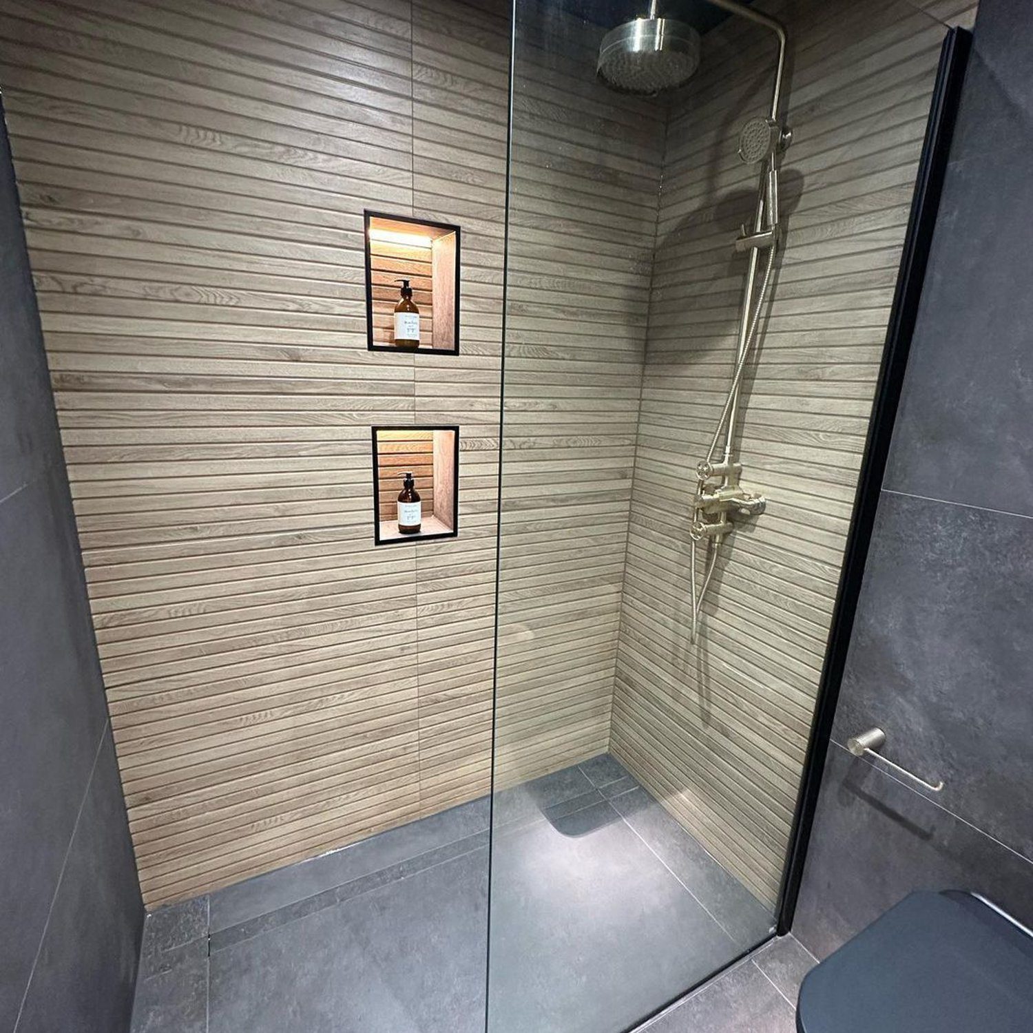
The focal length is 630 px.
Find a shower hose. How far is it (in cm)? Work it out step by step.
Location: (714, 445)
Edge pixels: (689, 640), (773, 241)
Size in the image = √((773 − 689)² + (640 − 241)²) = 408 px
Actual size ≈ 83.9 cm
Distance = focal length × actual size ÷ size in the image = 630 × 83.9 ÷ 408 = 129.6 cm
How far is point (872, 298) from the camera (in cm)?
109.2
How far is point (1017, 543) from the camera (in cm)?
96.5
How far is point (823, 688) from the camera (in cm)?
123.8
